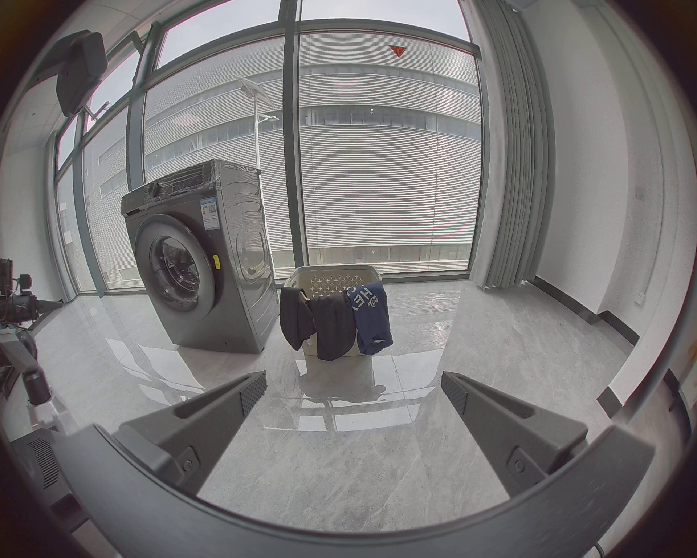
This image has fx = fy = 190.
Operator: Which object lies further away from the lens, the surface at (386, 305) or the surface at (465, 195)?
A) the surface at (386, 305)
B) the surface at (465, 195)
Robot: B) the surface at (465, 195)
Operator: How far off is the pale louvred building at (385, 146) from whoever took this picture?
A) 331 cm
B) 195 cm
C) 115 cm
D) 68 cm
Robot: C) 115 cm
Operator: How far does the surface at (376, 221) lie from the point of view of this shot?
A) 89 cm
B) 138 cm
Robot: B) 138 cm
